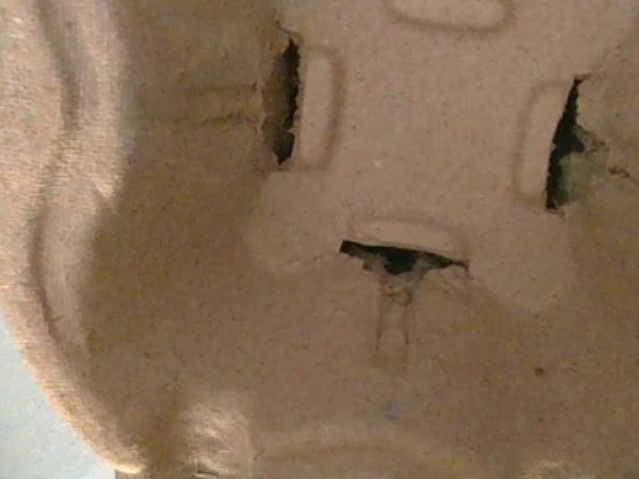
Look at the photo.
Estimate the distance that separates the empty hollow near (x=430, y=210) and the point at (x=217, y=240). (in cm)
3.7 centimeters
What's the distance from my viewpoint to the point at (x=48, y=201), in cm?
8.5 centimeters
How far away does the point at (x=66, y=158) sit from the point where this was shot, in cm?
8.3 centimeters
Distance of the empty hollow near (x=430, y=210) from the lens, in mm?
120 millimeters
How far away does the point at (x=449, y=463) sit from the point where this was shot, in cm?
9.2 centimeters
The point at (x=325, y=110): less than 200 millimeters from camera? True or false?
True
